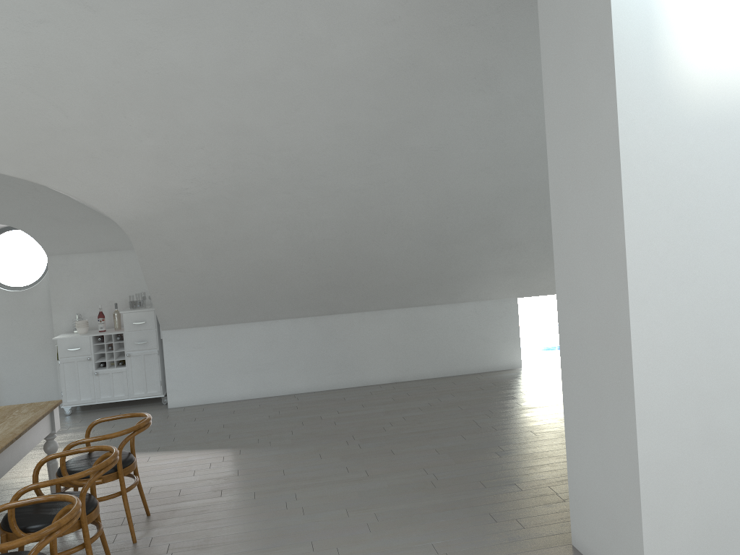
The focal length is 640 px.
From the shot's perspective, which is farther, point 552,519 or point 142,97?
point 142,97

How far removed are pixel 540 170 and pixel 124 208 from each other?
385 cm

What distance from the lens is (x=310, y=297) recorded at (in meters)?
7.35

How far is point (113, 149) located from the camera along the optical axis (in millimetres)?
5053

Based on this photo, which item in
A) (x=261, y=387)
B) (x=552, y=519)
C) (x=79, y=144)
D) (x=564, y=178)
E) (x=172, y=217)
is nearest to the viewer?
(x=564, y=178)

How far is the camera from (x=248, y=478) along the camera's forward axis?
500 centimetres

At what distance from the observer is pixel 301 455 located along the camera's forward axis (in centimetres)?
545

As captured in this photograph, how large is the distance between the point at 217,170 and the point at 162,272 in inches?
62.7

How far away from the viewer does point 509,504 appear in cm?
418

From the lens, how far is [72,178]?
206 inches

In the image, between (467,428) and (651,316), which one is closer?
(651,316)

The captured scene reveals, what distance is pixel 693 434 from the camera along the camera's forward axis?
294 cm

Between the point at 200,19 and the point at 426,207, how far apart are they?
2.89m

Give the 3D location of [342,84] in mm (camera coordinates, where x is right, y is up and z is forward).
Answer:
(-213, 1329, 4909)

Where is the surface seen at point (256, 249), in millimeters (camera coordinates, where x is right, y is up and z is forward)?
(-1138, 87, 6443)

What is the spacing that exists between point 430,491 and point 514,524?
74 centimetres

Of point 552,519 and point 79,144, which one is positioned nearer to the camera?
point 552,519

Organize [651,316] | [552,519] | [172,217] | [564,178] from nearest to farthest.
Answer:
[651,316]
[564,178]
[552,519]
[172,217]

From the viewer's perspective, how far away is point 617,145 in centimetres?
287

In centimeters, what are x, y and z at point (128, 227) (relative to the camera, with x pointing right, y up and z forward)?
(-220, 28, 584)

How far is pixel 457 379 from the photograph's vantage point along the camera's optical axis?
25.7 ft

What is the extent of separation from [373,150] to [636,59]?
9.63 feet

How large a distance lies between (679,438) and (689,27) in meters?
1.87
